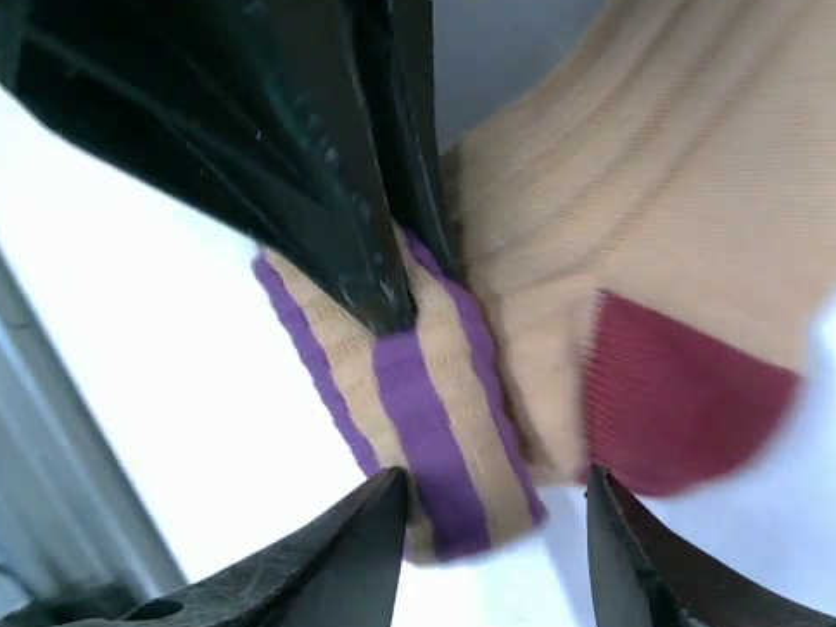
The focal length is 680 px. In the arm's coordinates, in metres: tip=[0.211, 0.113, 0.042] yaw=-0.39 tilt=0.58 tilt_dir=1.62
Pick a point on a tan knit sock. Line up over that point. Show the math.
Tan knit sock: pixel (729, 145)
Where the gripper would land: (494, 485)
Gap right in the image: about 0.043 m
Gap up in the image: about 0.069 m
Image right, in the arm's axes = (cos(yaw), sin(yaw)) = (cos(-0.39), sin(-0.39)) = (0.925, -0.380)
Image up, in the arm's axes = (-sin(yaw), cos(yaw)) = (0.380, 0.925)
Move = gap right * image right + gap up * image up = 0.043 * (0.925, -0.380) + 0.069 * (0.380, 0.925) = (0.066, 0.047) m
New position = tip + move = (0.211, 0.113) + (0.066, 0.047) = (0.277, 0.160) m
Distance to move = sqrt(0.066^2 + 0.047^2) = 0.081 m
Lined up already (within 0.02 m)? 0.081 >= 0.02, so no
